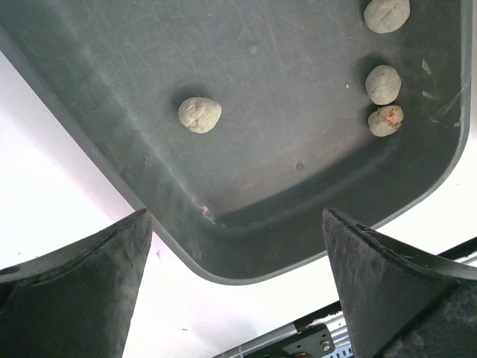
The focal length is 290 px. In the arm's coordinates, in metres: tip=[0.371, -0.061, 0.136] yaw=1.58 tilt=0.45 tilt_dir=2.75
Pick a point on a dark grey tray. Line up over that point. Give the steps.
Dark grey tray: pixel (235, 195)
Going straight down, the gripper lands at: (212, 140)
Offset right in the picture ≈ 0.019 m
Offset up in the picture ≈ -0.060 m
Picture right, in the arm's axes = (cos(yaw), sin(yaw)) = (cos(1.58), sin(1.58)) = (-0.009, 1.000)
Picture up, in the arm's axes = (-sin(yaw), cos(yaw)) = (-1.000, -0.009)
Move = offset right × picture right + offset up × picture up = 0.019 × (-0.009, 1.000) + (-0.060) × (-1.000, -0.009) = (0.060, 0.020) m
New position = tip + move = (0.371, -0.061) + (0.060, 0.020) = (0.431, -0.041) m
Distance to move = √(0.060² + 0.020²) = 0.063 m
Lined up already (within 0.02 m)? 0.063 ≥ 0.02, so no
